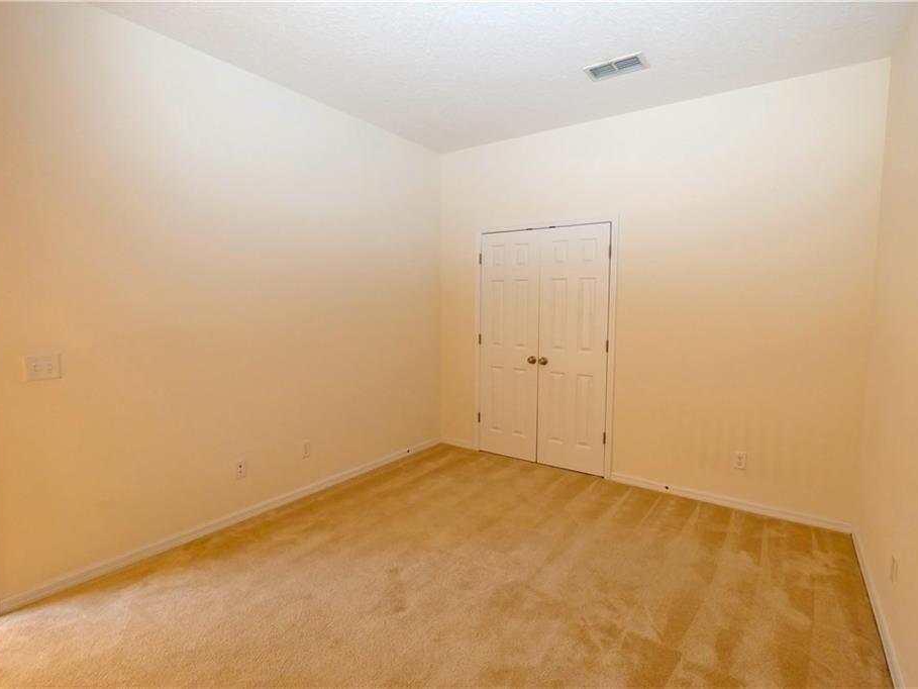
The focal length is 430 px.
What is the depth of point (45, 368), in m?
1.966
